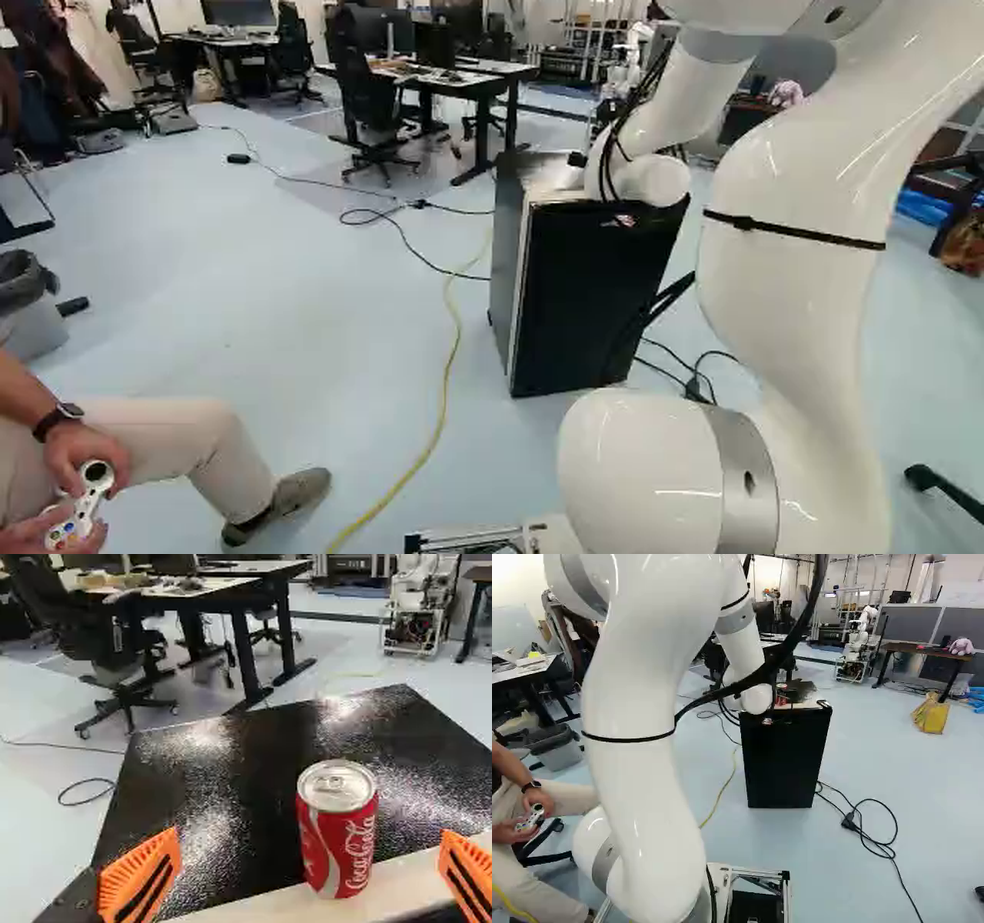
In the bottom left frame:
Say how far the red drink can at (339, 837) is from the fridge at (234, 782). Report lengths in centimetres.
About 21.9 centimetres, straight-line.

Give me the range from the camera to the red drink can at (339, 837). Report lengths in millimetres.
The depth is 212 millimetres.

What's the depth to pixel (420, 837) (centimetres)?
Its depth is about 28.6 centimetres.

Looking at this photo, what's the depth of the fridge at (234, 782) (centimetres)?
41.8 centimetres, roughly.

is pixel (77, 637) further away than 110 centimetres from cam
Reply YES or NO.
YES

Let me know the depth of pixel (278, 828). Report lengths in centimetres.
Close to 34.0 centimetres.

